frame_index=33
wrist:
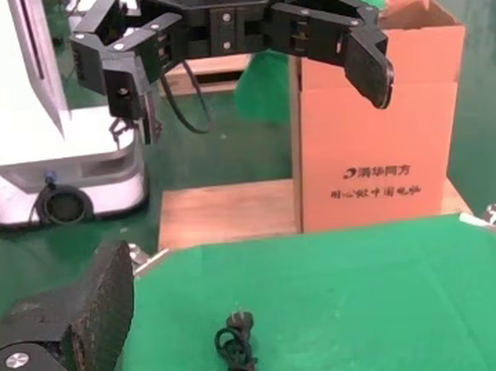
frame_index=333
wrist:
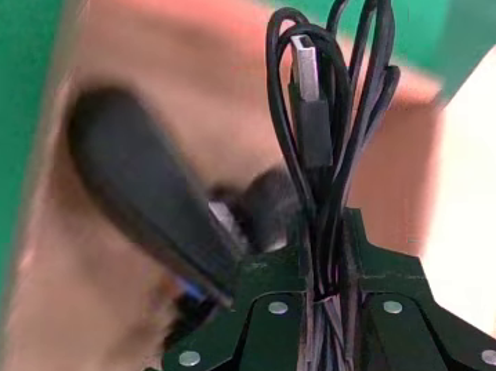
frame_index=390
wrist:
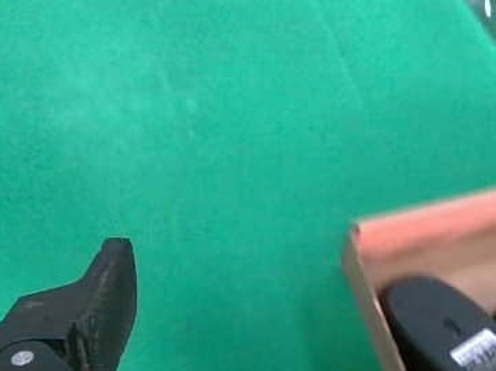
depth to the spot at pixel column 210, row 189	45 centimeters
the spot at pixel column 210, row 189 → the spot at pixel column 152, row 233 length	6 centimeters
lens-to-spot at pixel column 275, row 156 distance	47 centimeters
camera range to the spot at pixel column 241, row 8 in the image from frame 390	59 centimeters
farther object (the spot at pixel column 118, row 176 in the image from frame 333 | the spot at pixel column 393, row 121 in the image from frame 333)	the spot at pixel column 393, row 121 in the image from frame 333
